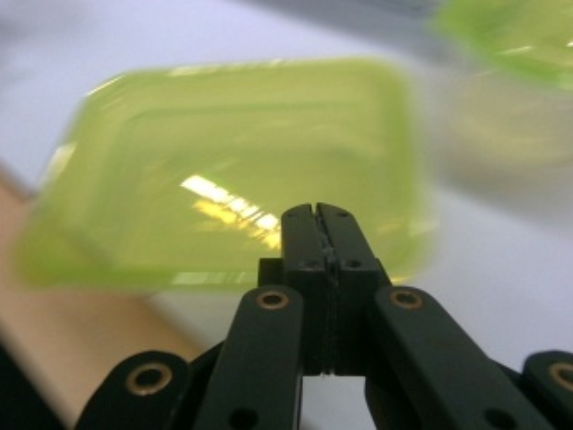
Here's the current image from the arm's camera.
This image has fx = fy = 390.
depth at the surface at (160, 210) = 8 inches.
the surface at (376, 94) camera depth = 9 inches.
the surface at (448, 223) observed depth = 7 inches.
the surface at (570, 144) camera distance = 8 inches.
